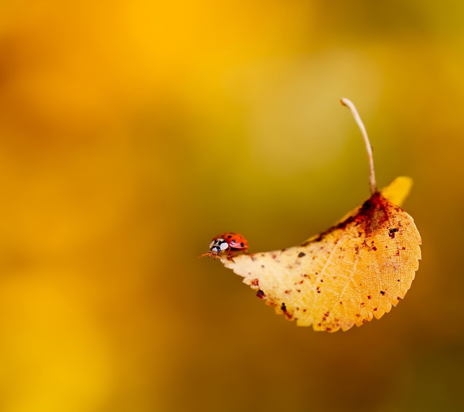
Prompt: Sanity check: how long is the leaf stem really (centimeters)?
Response: 1.5

Prompt: Does the yellow autumn leaf at pixel [341, 262] measure less than 4 cm from side to side?
Response: yep

